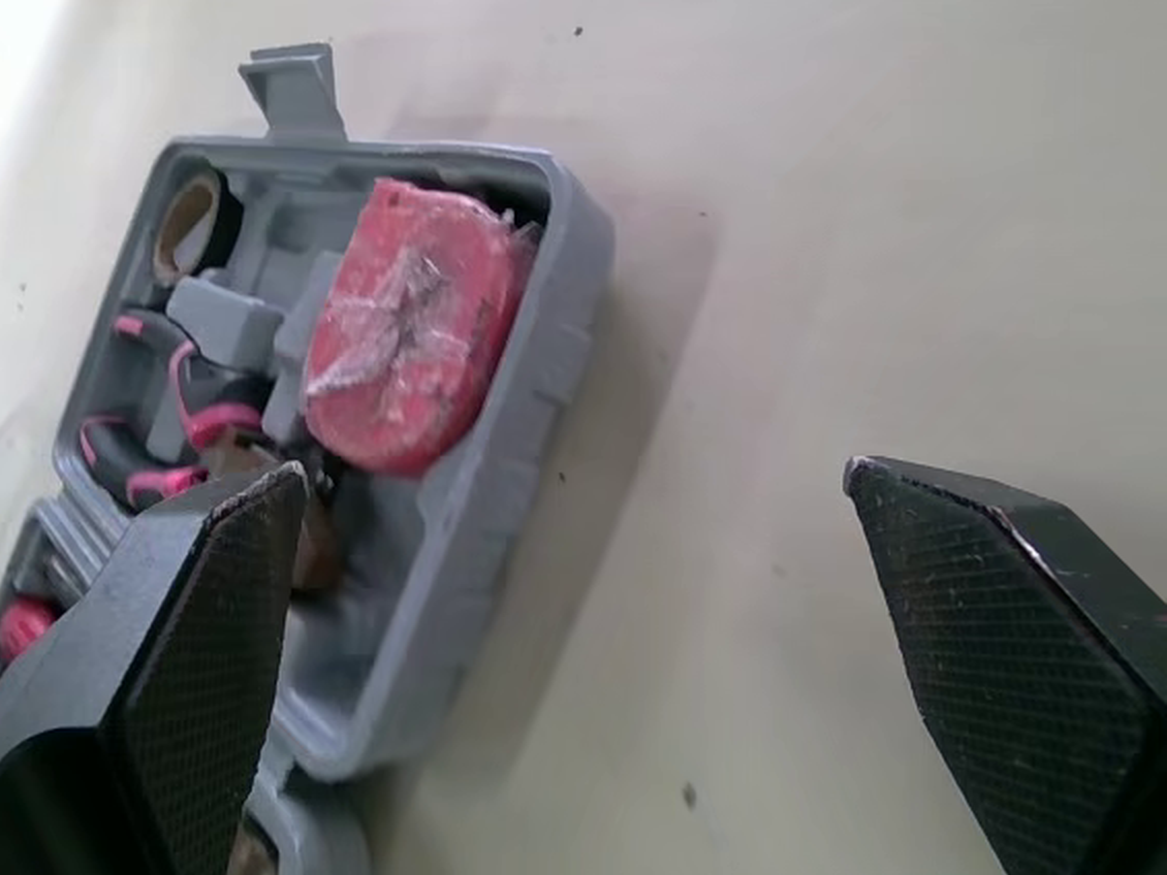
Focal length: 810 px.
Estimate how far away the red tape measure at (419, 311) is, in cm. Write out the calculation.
Actual span ≈ 5.6 cm
Edge pixels: (359, 467), (464, 195)
Span in pixels = sqrt((464 - 359)^2 + (467 - 195)^2) = 292 px
Depth = focal length * actual span / span in pixels = 810 * 5.6 / 292 = 15.5 cm
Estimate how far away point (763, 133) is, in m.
0.135
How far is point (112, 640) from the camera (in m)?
0.061
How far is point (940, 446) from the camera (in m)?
0.106
